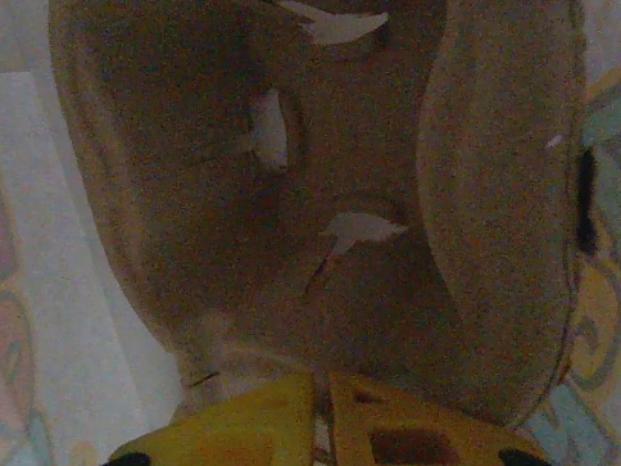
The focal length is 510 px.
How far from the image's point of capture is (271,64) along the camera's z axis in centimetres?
13.6

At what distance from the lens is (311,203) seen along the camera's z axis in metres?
0.14

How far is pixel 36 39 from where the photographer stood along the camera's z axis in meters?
0.12

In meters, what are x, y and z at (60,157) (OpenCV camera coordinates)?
(-0.067, -0.020, 0.134)

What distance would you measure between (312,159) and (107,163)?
0.181ft

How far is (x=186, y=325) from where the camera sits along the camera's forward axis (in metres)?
0.12

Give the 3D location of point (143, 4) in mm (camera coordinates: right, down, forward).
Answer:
(-37, -51, 110)

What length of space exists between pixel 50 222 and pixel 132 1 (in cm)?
6.8

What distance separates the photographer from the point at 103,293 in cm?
15.0

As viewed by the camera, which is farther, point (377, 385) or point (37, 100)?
point (37, 100)

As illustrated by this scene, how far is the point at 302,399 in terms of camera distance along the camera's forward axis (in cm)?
7.9

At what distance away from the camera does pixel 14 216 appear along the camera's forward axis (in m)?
0.14

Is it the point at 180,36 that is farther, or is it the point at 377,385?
the point at 180,36

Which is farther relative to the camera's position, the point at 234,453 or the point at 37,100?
the point at 37,100

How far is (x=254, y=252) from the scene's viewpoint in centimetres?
13.7

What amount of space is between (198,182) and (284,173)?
0.03m

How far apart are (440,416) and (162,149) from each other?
0.285 feet

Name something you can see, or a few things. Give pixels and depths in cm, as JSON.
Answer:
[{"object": "carrier", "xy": [318, 155], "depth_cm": 14.1}]
